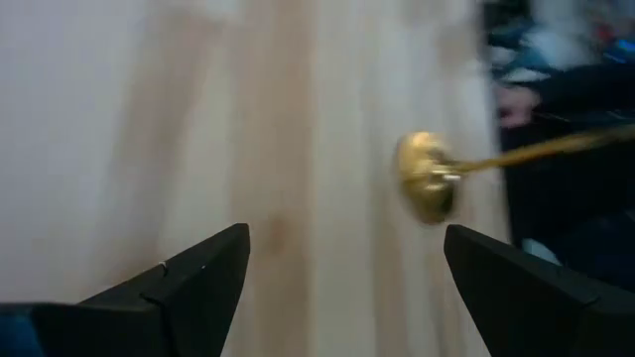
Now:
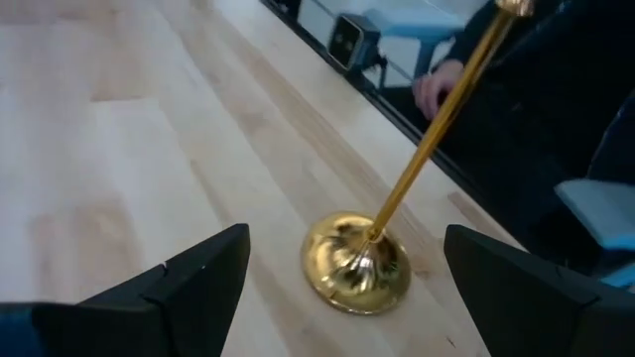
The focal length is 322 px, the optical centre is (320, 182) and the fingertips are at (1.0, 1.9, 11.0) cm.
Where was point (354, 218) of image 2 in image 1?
[443, 149]
